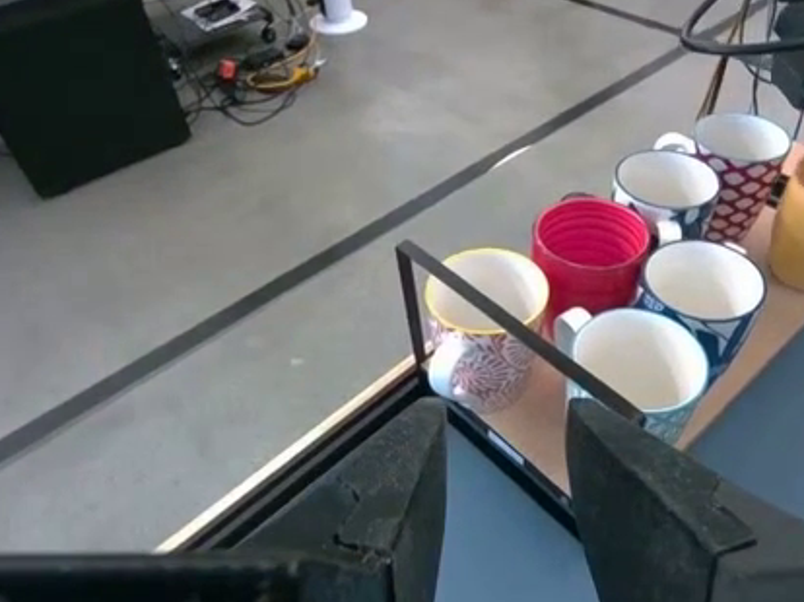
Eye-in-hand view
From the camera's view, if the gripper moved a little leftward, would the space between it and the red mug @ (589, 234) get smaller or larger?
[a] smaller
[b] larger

b

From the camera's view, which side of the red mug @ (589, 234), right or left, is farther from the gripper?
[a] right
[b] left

a

